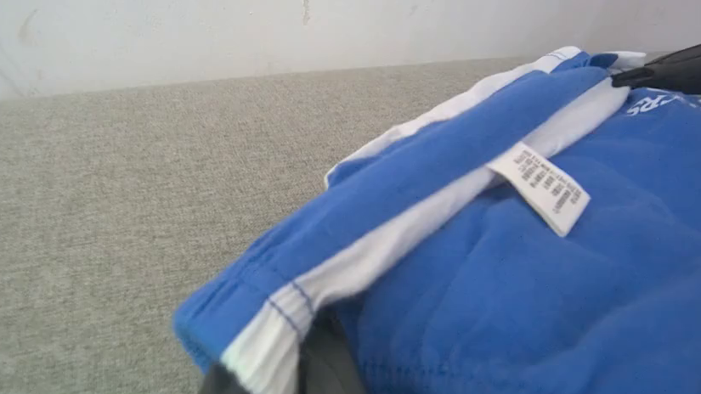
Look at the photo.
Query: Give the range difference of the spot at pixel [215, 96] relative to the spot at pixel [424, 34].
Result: -21.6 centimetres
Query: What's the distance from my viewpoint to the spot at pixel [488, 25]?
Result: 46.4 centimetres
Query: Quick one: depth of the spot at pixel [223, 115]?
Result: 21.1 centimetres
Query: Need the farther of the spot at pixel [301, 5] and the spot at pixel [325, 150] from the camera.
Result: the spot at pixel [301, 5]
